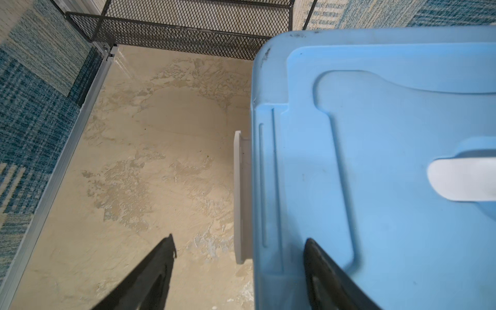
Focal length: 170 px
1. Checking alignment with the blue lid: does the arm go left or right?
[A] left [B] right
B
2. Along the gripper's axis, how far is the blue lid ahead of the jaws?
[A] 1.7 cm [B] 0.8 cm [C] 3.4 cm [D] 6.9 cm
D
